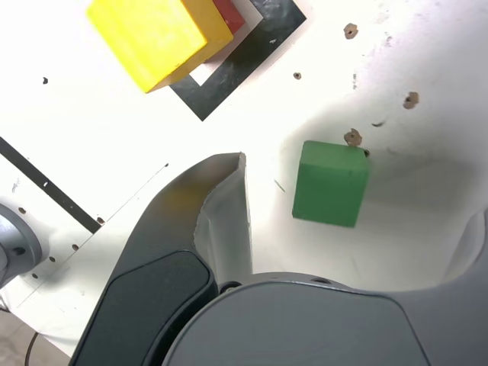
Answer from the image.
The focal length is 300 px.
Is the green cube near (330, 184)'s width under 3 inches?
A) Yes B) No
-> A
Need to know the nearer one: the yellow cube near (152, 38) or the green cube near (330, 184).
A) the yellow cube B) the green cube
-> A
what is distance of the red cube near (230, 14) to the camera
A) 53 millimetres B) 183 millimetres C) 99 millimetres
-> B
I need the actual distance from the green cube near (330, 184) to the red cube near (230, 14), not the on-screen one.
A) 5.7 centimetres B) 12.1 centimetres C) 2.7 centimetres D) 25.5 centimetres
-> B
